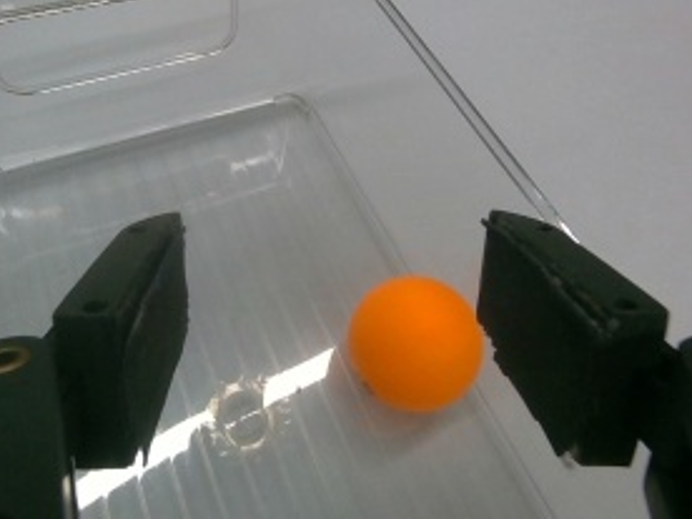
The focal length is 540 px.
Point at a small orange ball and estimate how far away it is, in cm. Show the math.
Position in the image: (414, 339)
Edge pixels: (367, 294), (464, 392)
Apparent span = sqrt((464 - 367)**2 + (392 - 294)**2) = 138 px
Physical span ~ 4.0 cm
Distance from the camera = focal length * physical span / apparent span = 540 * 4.0 / 138 = 15.7 cm
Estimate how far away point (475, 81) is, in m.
0.265
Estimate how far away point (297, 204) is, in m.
0.219
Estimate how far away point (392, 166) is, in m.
0.233
